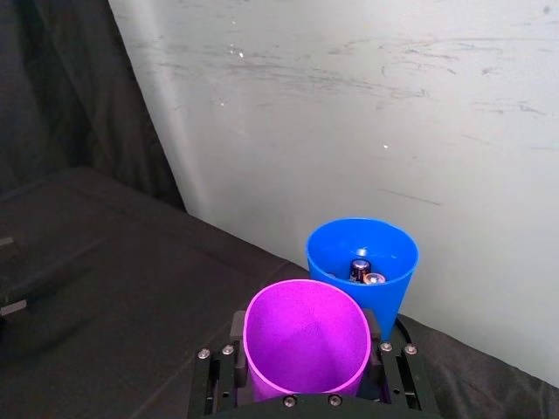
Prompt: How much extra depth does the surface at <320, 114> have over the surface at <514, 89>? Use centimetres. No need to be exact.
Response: about 21 cm

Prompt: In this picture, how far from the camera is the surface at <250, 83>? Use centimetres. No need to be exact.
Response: about 73 cm

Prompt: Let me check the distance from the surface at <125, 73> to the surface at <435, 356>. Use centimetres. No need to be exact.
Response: about 82 cm

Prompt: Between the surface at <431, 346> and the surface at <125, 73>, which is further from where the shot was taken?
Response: the surface at <125, 73>

